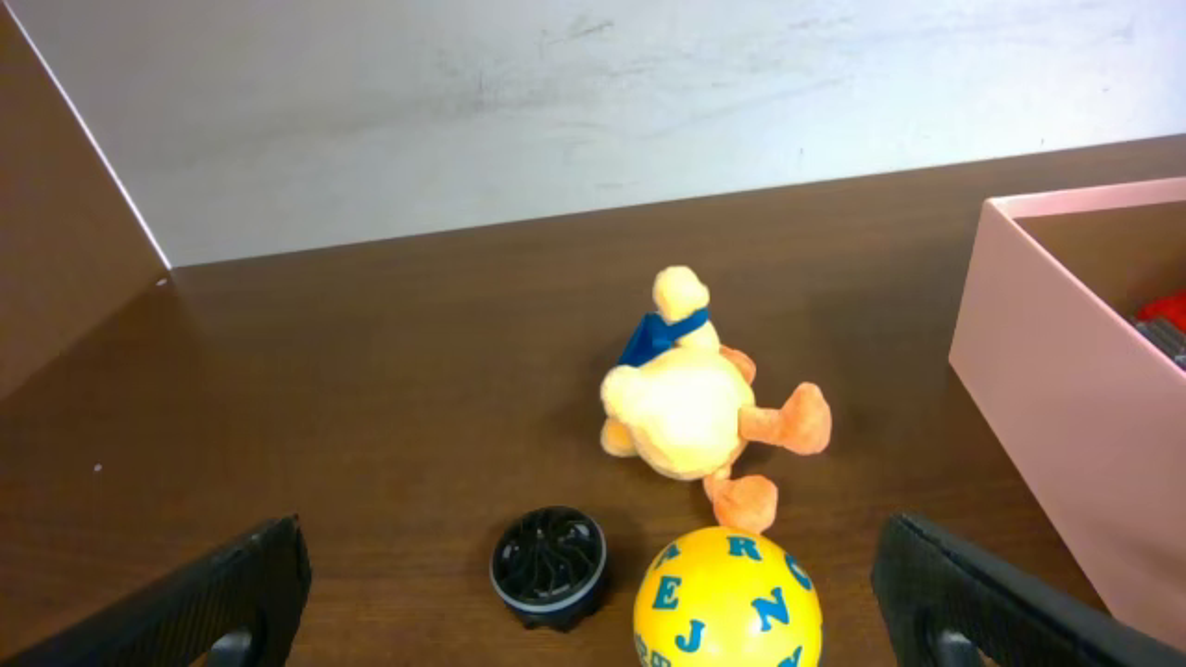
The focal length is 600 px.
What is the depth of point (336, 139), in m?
0.596
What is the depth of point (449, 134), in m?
0.588
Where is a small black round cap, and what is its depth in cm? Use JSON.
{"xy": [549, 573], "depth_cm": 25.7}
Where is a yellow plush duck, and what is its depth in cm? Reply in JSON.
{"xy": [686, 419], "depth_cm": 28.5}
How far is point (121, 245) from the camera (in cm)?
63.2
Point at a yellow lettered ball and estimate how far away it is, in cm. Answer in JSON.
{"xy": [727, 603], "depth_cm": 20.6}
